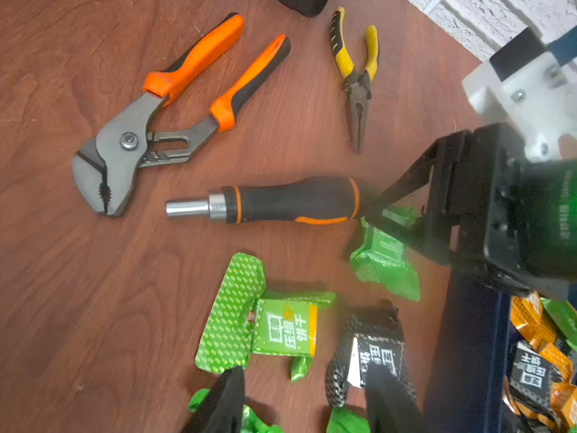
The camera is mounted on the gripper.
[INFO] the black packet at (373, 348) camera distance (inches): 7
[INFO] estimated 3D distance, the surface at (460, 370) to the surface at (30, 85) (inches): 13
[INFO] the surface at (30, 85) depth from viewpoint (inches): 7
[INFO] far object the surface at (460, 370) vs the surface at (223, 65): surface at (223, 65)
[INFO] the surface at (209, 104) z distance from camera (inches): 9
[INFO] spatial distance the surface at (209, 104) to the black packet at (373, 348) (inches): 8
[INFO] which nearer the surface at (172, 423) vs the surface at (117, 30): surface at (172, 423)
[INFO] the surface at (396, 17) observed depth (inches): 13
